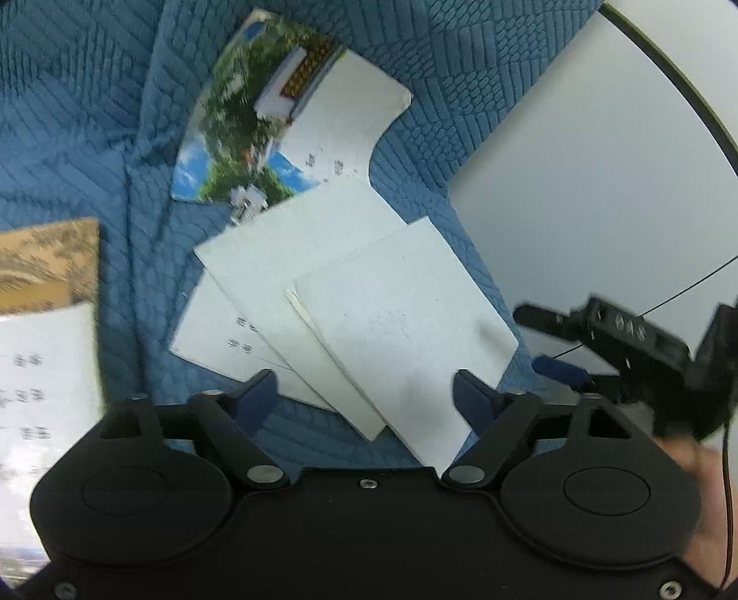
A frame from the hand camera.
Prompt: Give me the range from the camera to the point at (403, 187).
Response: around 15.1 inches

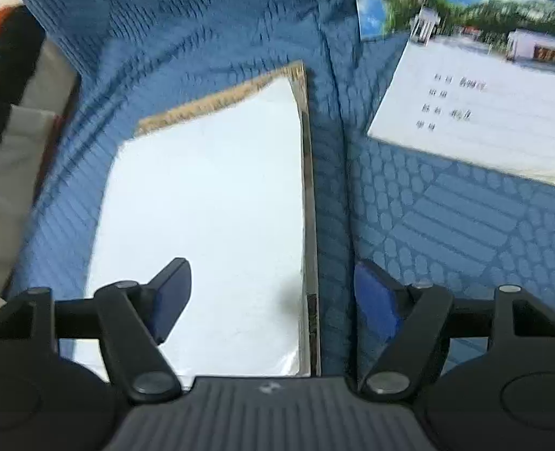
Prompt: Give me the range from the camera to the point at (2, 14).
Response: around 16.1 inches

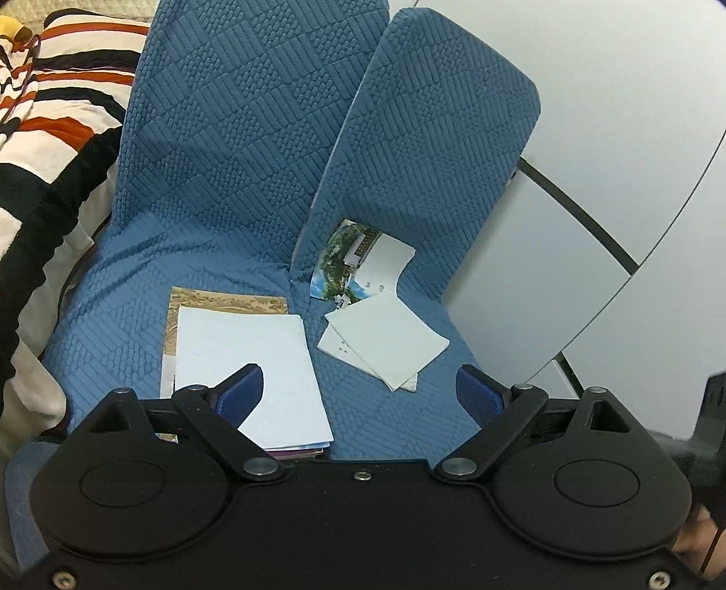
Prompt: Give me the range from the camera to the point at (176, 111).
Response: around 16.9 inches

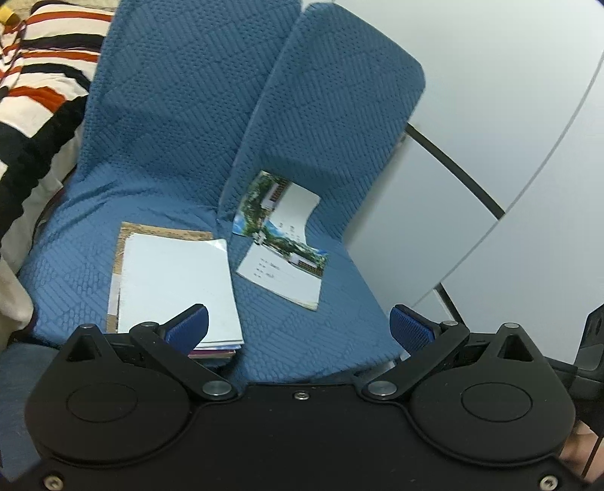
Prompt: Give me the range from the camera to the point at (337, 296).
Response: around 24.7 inches

